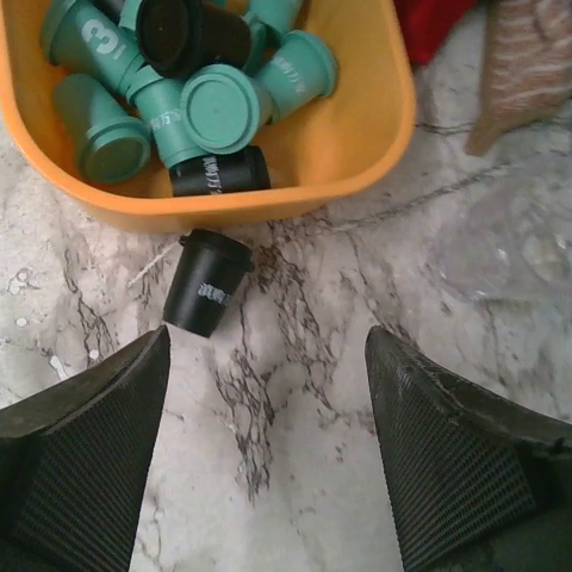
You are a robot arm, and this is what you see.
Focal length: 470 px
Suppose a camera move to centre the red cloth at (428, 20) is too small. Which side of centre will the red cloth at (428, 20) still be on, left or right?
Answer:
Right.
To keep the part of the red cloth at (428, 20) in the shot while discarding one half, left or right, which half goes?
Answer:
Left.
